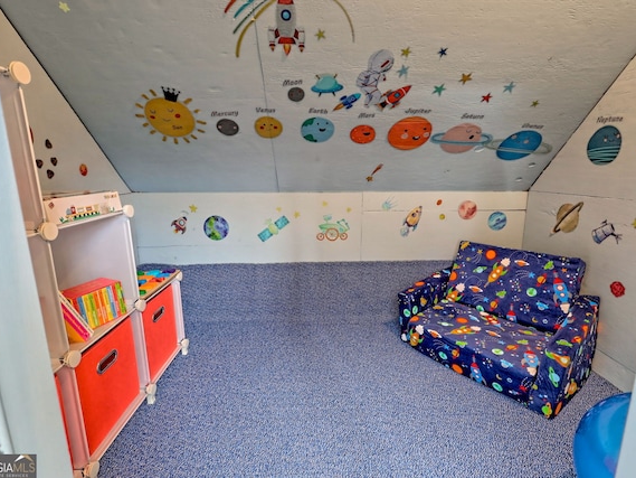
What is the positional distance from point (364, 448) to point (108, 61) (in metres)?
2.18

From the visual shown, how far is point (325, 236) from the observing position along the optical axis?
8.71ft

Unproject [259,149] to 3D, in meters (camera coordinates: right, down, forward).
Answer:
(-0.39, -0.60, 2.16)

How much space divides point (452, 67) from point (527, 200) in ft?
4.88

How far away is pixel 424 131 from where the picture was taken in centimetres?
204

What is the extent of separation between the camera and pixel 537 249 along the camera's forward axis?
2.50m

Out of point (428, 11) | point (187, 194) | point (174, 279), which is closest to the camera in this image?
point (428, 11)

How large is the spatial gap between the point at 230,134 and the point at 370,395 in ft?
5.77

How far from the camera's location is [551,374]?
1.55 meters

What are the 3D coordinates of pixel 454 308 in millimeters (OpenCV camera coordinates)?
(989, 503, 2329)

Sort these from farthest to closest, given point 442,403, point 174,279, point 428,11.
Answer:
point 174,279 → point 442,403 → point 428,11

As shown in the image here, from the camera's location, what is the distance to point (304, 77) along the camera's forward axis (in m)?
1.69

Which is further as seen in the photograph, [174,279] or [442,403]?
[174,279]

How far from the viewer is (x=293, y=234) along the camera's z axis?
264 cm

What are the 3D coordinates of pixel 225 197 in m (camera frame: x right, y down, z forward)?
(-0.73, -0.33, 2.55)

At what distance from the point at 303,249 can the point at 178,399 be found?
4.44 feet

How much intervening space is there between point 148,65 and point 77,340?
1.31m

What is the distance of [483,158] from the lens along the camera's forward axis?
7.43 feet

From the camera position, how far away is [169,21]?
4.68 feet

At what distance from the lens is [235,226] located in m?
2.61

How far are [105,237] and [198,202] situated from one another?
961 mm

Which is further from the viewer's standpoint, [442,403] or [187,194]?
[187,194]

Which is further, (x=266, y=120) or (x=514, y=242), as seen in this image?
(x=514, y=242)
